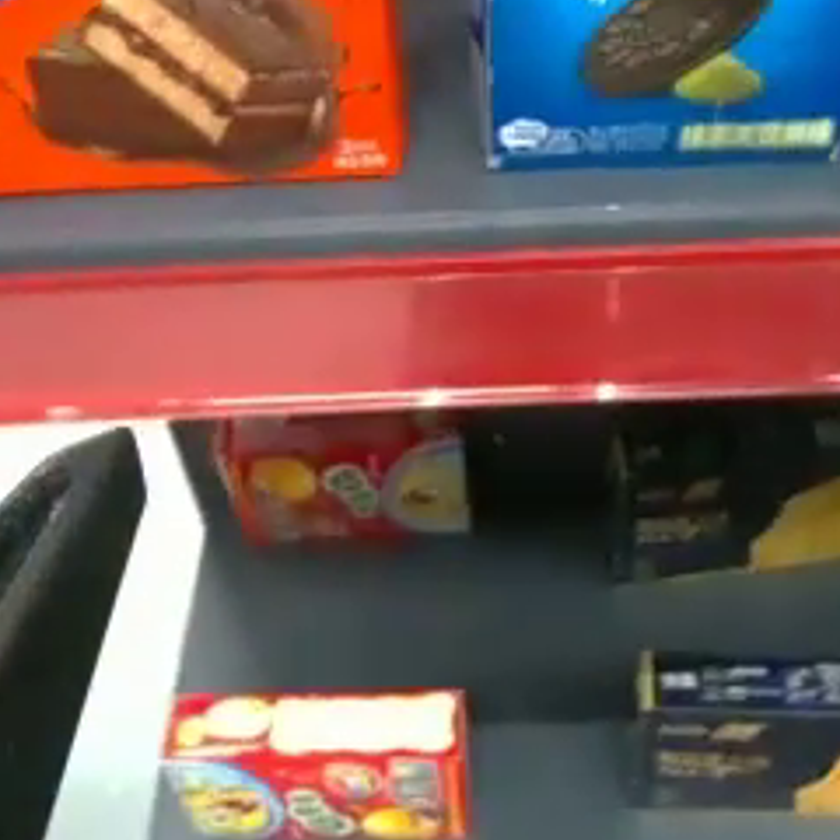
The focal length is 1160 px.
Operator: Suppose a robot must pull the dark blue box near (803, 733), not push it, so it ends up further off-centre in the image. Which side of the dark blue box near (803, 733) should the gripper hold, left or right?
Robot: right
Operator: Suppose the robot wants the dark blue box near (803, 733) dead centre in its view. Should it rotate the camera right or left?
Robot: right
